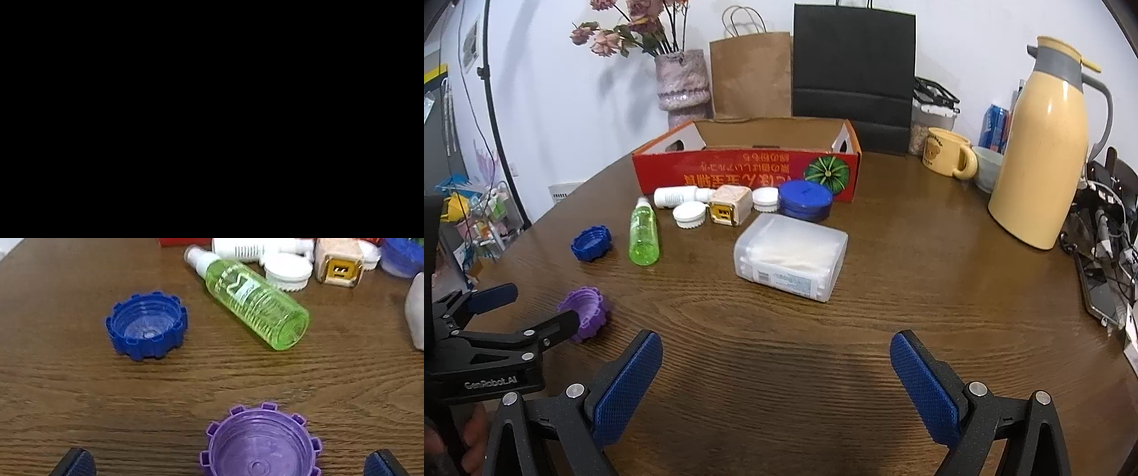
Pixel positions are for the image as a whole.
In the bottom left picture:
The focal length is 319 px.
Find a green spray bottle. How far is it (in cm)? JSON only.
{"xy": [257, 298], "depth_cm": 20.2}
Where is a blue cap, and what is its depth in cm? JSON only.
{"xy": [146, 325], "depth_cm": 21.1}
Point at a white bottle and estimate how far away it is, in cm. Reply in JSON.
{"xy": [246, 244], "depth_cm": 27.2}
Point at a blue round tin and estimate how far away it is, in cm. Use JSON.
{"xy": [407, 257], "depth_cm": 26.1}
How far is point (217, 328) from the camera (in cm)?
22.5
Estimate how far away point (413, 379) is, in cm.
19.3
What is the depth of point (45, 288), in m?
0.27
